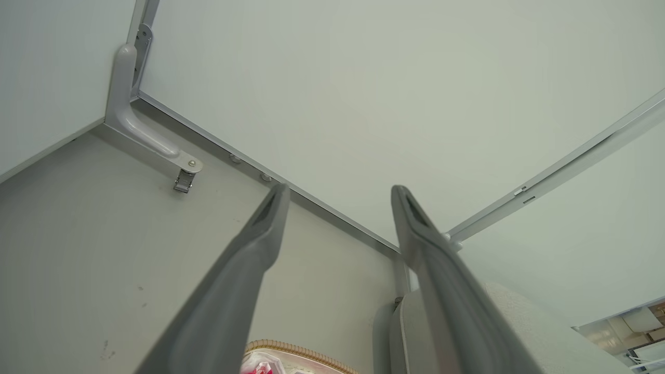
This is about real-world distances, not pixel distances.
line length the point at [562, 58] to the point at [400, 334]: 66.4 centimeters.
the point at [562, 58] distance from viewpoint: 46.5 centimeters.
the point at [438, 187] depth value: 68.6 centimeters.
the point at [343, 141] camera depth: 61.6 centimeters.
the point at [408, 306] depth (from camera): 60.8 centimeters.
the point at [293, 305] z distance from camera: 56.8 centimeters.
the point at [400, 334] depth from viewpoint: 58.1 centimeters.
